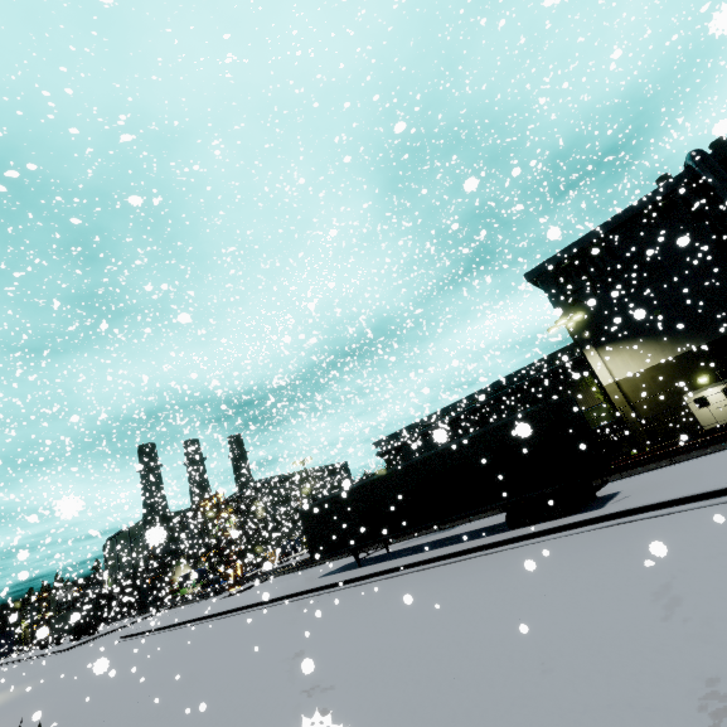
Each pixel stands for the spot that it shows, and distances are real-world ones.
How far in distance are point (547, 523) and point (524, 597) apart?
6290 mm

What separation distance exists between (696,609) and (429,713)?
3.70 metres

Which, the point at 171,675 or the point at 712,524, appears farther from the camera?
the point at 171,675

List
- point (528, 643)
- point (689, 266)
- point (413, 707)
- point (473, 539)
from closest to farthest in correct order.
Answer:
point (413, 707) → point (528, 643) → point (473, 539) → point (689, 266)

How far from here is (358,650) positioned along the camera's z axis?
8.56 meters

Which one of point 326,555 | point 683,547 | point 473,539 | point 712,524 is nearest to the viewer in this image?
point 683,547

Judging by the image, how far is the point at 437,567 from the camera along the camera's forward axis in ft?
47.5

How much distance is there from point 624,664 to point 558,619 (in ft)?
6.44

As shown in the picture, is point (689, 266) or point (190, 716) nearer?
point (190, 716)

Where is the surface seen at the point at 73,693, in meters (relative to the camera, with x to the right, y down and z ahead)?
(-11.17, 12.72, 15.54)

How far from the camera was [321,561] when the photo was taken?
106 ft

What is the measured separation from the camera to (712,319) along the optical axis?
26.9 metres

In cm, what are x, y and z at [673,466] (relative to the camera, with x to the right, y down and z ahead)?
(1289, 432, 1716)

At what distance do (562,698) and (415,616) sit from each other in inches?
221

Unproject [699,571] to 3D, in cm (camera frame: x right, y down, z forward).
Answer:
(526, 326, 649)

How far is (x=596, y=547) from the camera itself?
32.4 ft

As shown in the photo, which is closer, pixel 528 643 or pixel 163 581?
pixel 528 643

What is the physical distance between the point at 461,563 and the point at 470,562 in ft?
1.37

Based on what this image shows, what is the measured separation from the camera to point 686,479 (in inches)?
498

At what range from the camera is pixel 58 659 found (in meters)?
33.9

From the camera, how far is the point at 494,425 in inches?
603

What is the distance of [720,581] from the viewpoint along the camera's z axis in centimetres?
590

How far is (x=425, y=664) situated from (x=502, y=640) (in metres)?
1.30
